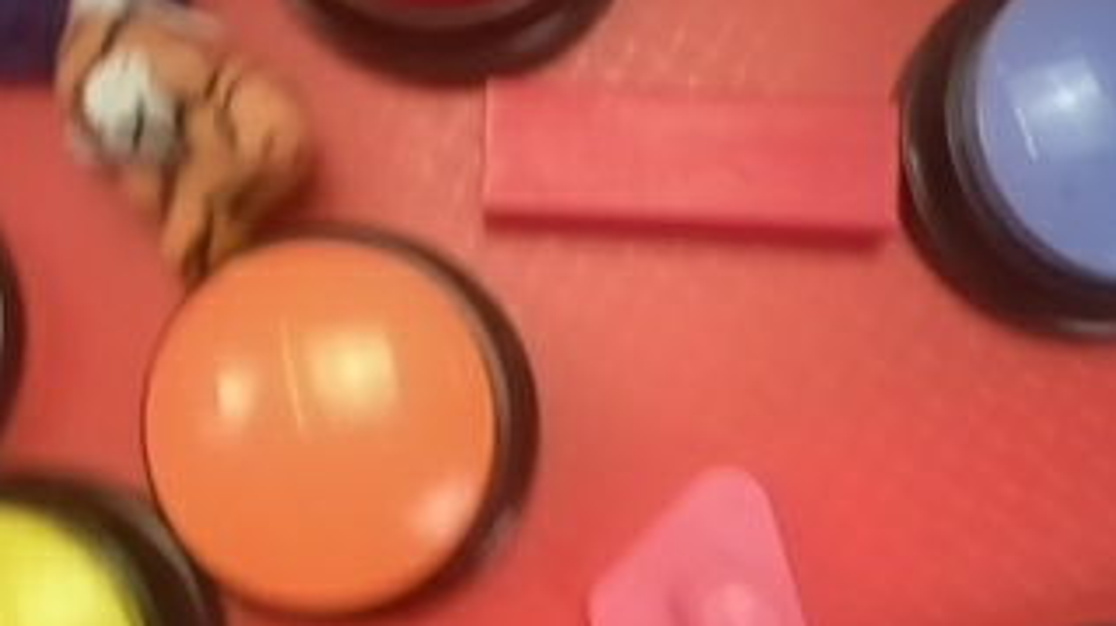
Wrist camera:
If you counted objects on each side of the photo's vertical midline, which side's count, right or left, would leave out the orange button at pixel [327, 403]?

right

After a horizontal flip of this frame, like a selfie preview, where would the orange button at pixel [327, 403] appear: right or left?

right

